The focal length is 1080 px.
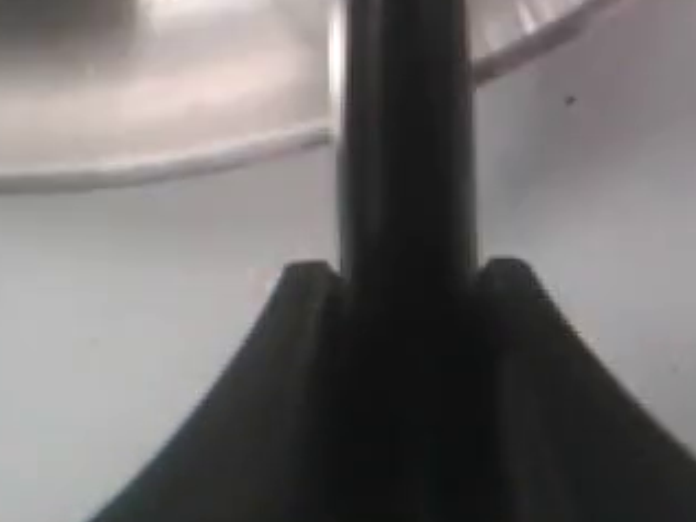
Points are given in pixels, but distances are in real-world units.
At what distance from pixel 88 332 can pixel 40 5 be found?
0.172 feet

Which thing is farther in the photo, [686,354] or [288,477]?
[686,354]

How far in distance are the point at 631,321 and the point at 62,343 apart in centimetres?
8.6

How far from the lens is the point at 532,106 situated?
0.457 ft

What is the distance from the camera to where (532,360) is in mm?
96

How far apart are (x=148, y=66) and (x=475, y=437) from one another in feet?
0.22

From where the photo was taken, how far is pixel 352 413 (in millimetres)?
109

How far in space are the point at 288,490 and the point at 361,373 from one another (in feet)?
0.09

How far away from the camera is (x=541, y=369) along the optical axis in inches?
3.73

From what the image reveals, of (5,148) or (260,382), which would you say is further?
(5,148)

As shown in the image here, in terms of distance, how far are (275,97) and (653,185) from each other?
5.2 centimetres

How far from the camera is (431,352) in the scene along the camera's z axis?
10.8 centimetres

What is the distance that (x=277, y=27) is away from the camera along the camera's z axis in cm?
13.9

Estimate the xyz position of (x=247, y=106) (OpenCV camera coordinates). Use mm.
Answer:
(-14, -21, 145)

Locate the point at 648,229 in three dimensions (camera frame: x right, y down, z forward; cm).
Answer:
(4.1, -0.4, 14.7)

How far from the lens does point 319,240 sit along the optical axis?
6.12 inches

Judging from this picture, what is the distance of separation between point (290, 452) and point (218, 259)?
0.250 ft

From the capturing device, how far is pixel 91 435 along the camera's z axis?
0.18 metres

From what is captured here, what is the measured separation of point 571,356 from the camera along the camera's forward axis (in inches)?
3.83

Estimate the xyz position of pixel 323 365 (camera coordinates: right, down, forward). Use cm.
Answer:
(-0.2, 0.9, 9.9)
